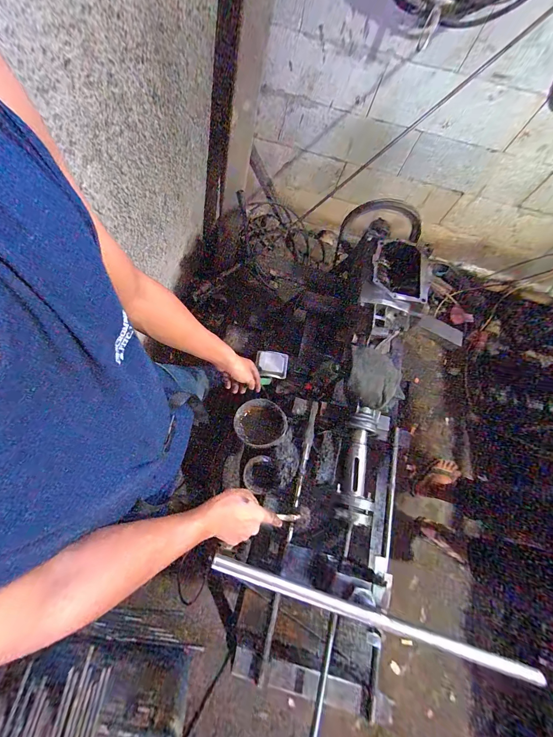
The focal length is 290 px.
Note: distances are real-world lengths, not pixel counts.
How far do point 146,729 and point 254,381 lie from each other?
2.937 ft

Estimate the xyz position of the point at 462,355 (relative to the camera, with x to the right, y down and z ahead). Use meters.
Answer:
(0.973, -0.087, 1.657)

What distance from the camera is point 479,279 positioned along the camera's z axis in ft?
5.886

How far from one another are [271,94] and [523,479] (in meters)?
1.908

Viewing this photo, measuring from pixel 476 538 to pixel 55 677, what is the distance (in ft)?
4.768

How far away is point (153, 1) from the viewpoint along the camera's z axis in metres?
0.640

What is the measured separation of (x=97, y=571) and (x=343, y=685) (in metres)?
0.539

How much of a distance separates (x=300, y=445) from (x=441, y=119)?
1.320 metres

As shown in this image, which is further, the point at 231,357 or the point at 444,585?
the point at 444,585

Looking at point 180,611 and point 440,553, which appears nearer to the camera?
point 180,611

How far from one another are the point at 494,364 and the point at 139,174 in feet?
5.834

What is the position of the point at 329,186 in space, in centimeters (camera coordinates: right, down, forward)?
(25.6, -94.1, 146.2)

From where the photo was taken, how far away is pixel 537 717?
1.118 metres

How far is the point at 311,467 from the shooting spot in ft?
2.212

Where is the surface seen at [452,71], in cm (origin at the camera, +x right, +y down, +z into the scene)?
(56.6, -97.9, 94.2)

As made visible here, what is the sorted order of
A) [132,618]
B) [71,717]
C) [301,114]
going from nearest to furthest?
[71,717] → [132,618] → [301,114]

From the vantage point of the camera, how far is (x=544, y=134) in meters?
1.118

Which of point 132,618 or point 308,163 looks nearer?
point 132,618

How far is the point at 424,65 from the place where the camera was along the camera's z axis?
94.4 cm

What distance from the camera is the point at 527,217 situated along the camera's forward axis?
1405mm

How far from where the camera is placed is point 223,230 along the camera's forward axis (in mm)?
1482

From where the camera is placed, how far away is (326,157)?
1.313 metres

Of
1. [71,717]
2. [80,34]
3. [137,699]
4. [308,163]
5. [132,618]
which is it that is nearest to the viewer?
[80,34]
